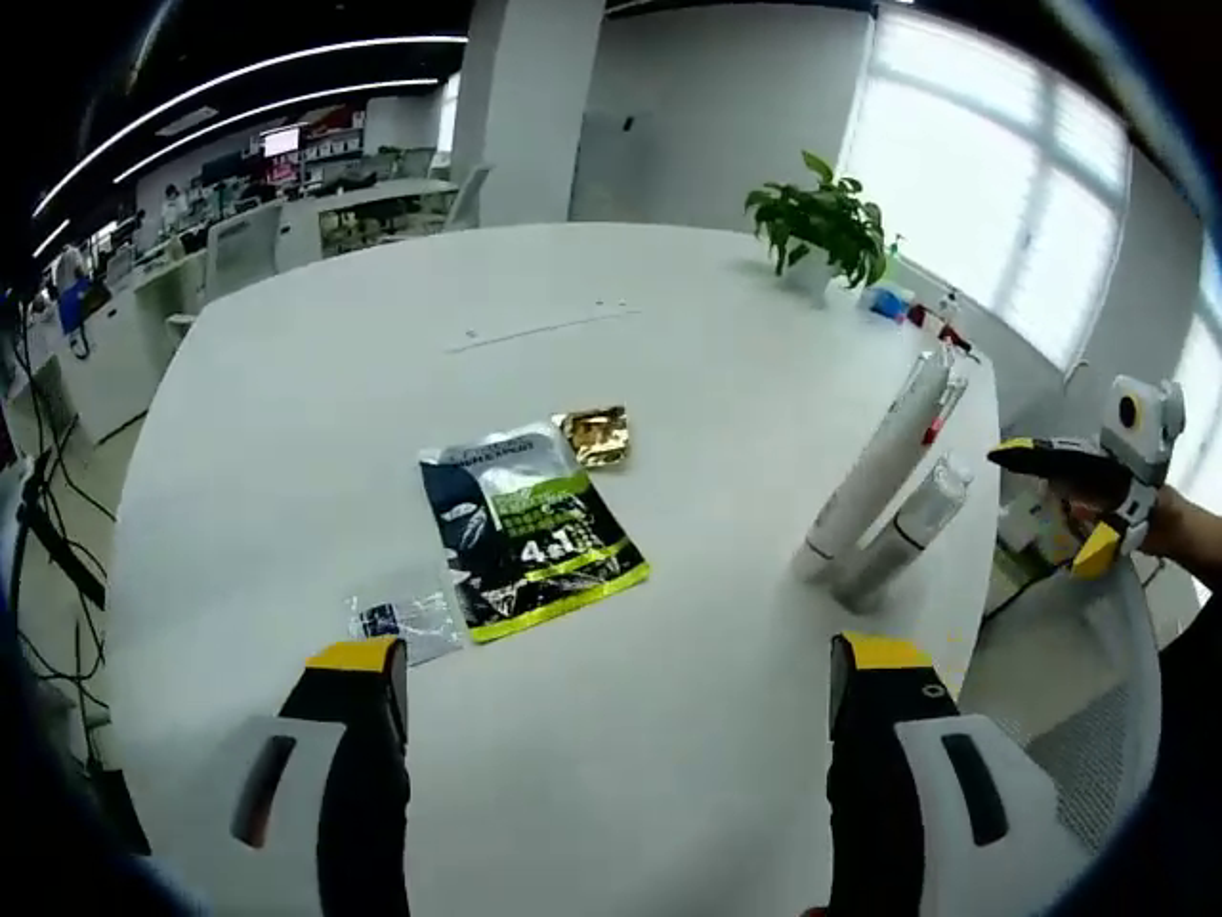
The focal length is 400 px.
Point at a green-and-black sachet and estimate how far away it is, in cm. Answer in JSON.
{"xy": [526, 533], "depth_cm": 25.8}
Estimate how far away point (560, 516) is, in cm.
27.2
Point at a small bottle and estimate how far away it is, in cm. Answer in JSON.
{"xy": [909, 530], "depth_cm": 19.1}
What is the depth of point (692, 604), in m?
0.240
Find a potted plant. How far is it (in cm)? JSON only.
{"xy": [825, 220], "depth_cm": 70.5}
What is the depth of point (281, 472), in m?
0.251
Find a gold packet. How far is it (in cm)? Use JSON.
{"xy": [594, 434], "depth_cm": 33.1}
